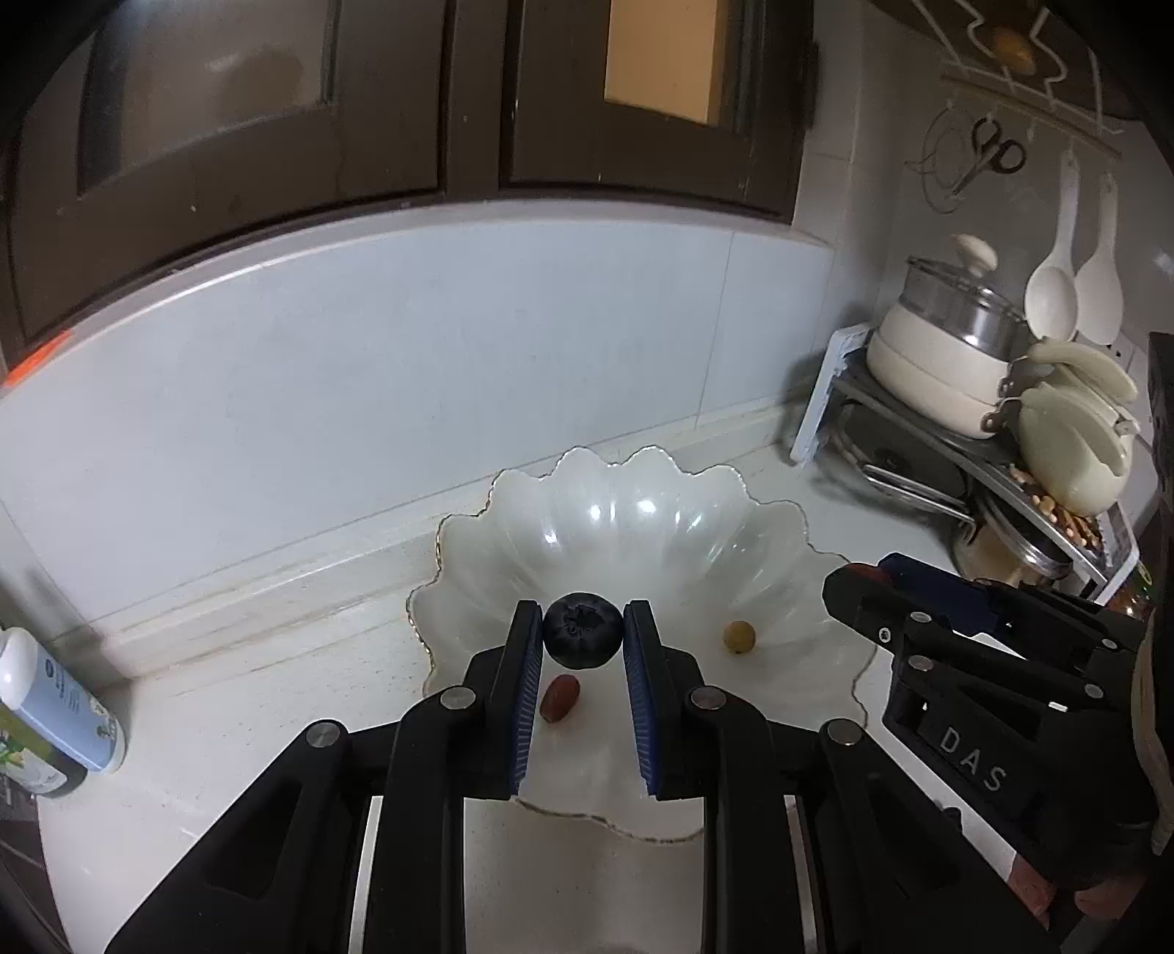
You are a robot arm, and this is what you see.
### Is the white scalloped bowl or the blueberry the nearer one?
The blueberry.

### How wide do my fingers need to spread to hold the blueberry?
2.0 centimetres.

